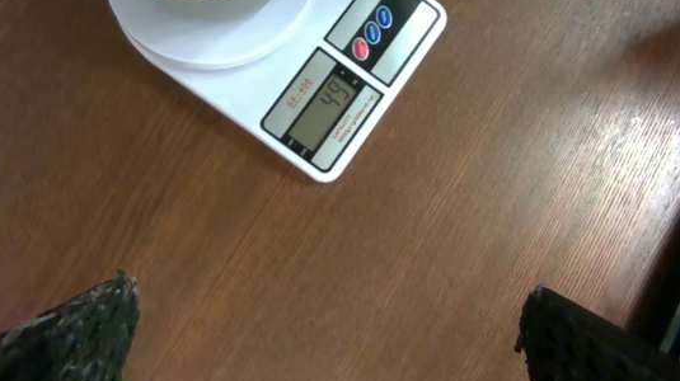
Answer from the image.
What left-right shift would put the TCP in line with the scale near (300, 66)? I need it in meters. left by 0.024 meters
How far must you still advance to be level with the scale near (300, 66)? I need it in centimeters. approximately 20.8 centimeters
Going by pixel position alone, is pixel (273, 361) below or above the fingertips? below
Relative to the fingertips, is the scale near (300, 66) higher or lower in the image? higher
